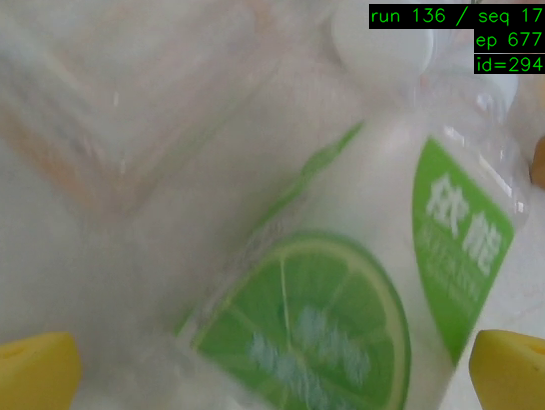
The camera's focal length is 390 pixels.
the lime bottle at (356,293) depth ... 7.8 cm
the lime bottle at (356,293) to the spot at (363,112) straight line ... 10.2 cm
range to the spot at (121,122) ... 12.0 cm
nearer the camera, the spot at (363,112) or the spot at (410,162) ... the spot at (410,162)
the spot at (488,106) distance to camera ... 12.3 cm
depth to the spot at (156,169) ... 12.2 cm
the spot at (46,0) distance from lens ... 11.6 cm
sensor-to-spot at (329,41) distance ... 15.9 cm
